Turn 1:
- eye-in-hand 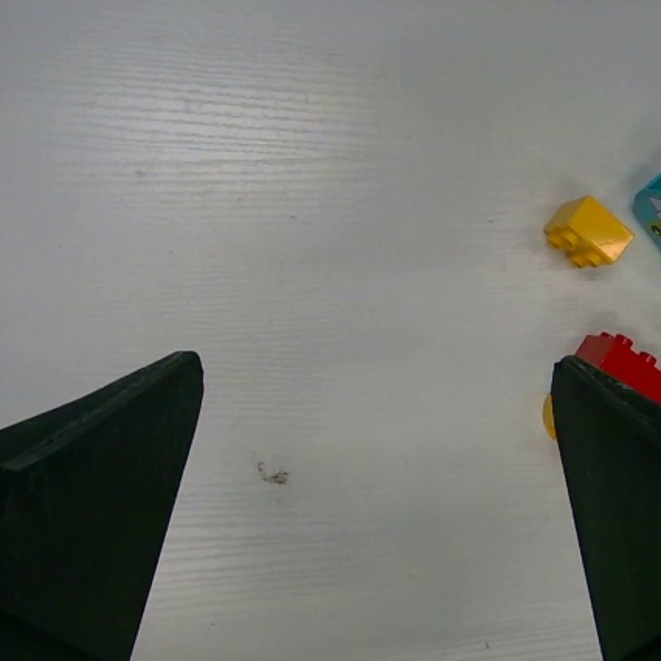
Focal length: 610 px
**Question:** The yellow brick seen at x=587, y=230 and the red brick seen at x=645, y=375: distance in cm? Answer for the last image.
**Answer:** 7.7 cm

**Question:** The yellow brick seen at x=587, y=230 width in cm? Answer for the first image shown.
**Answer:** 3.9 cm

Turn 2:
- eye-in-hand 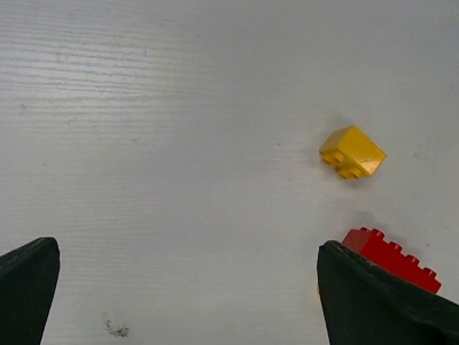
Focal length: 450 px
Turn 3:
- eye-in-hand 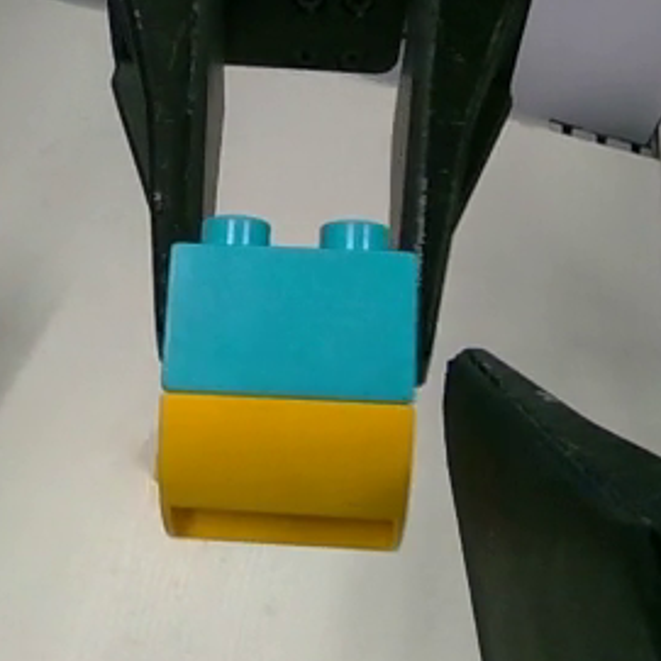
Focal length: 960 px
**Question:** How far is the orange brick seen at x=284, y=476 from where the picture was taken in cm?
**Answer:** 11.6 cm

